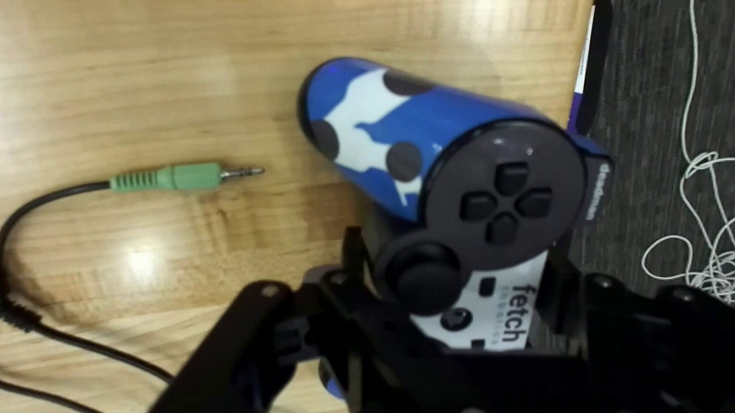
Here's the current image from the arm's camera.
depth of the shoulder button at pixel (597, 178)
I need it in cm. No need to be exact. ~12 cm.
Give me the range from the camera to the point at (139, 20). I need it in cm. No need to be exact. ~13 cm.
Say the depth of the point at (121, 34). I need it in cm. No need to be exact. ~13 cm.
